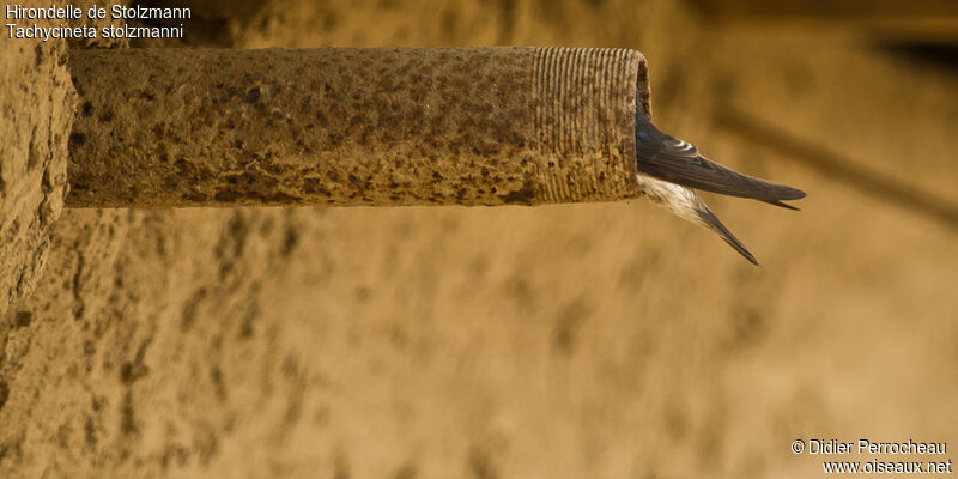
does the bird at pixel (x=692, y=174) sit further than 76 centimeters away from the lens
No
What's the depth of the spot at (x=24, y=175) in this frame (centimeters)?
About 54.3 centimeters
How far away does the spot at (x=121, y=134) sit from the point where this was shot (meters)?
About 0.559 meters
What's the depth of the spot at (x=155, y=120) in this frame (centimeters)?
About 55.5 centimeters
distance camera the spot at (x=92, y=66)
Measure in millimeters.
About 578 millimeters
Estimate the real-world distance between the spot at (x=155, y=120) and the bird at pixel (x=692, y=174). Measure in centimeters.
About 20.4 centimeters
